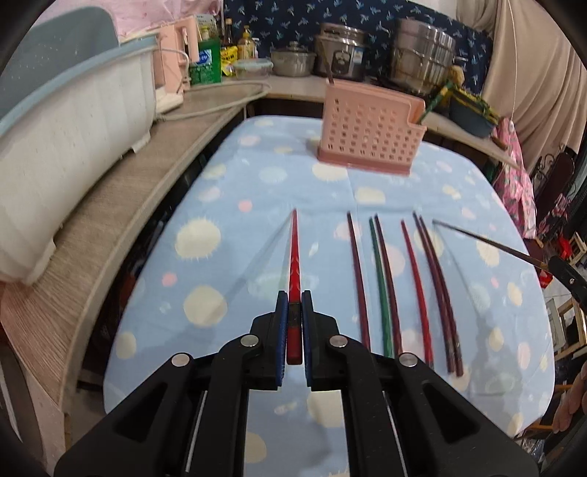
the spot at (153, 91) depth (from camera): 10.1 inches
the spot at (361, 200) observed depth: 13.1 inches
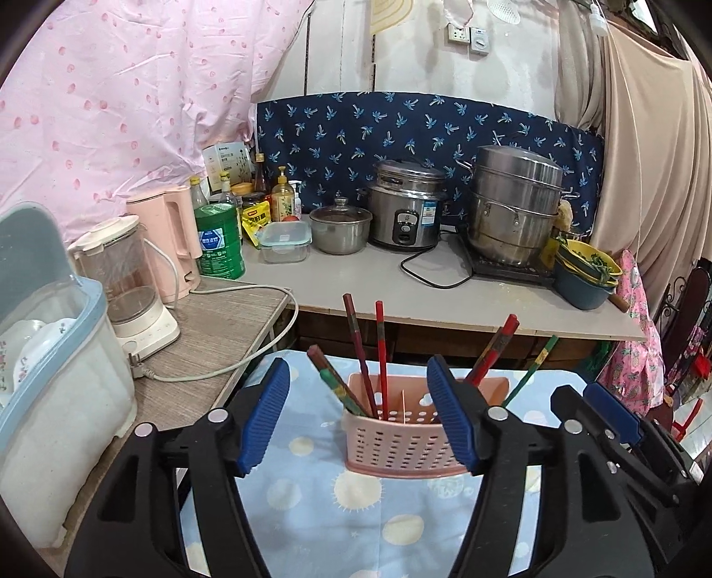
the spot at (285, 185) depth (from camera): 35.9 inches
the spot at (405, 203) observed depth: 29.8 inches
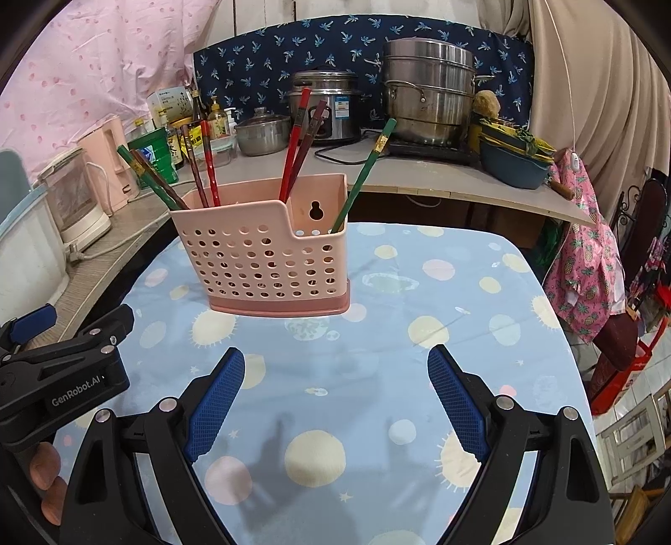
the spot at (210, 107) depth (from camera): 30.6 inches
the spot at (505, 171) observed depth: 21.5 inches
